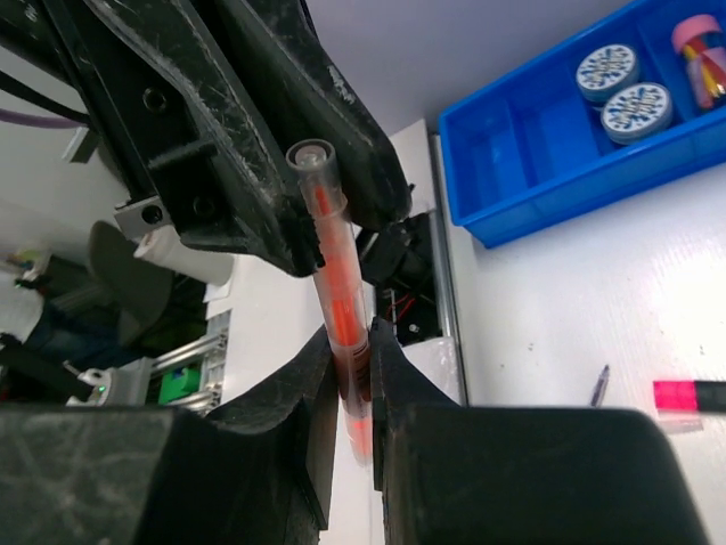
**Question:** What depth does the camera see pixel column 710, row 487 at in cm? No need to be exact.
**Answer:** 36 cm

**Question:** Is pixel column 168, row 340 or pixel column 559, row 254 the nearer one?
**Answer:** Pixel column 559, row 254

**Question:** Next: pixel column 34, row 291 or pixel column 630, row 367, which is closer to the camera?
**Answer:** Pixel column 630, row 367

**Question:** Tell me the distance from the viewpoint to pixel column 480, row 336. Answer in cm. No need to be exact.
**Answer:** 56 cm

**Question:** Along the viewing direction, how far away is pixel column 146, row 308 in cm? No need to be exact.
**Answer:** 215 cm

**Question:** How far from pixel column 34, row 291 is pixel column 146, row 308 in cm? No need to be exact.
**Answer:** 73 cm

